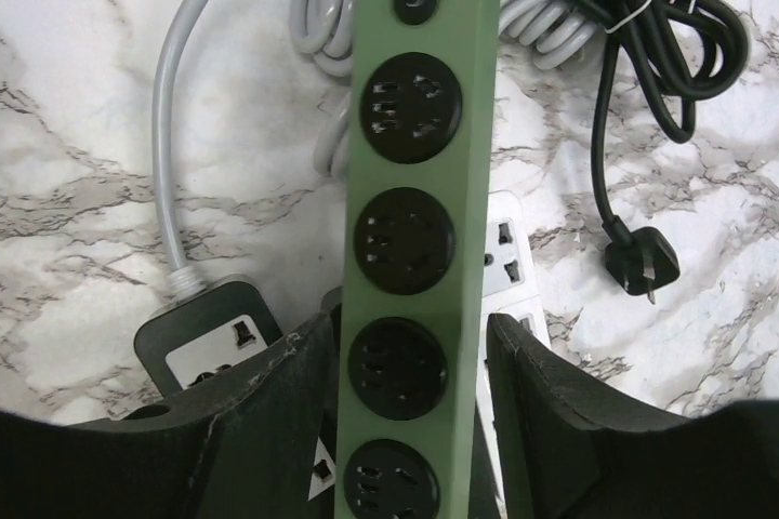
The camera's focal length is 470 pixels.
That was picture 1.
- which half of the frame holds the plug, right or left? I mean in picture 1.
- right
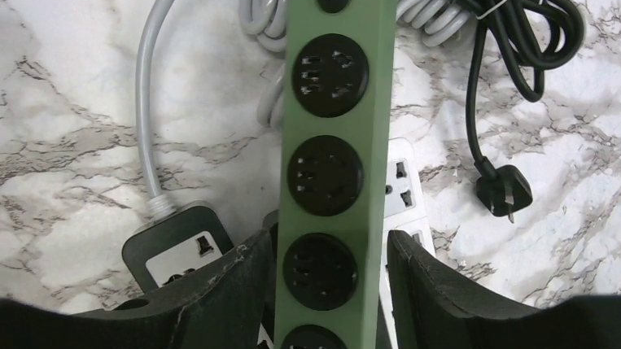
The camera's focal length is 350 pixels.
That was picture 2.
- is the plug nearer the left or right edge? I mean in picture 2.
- right
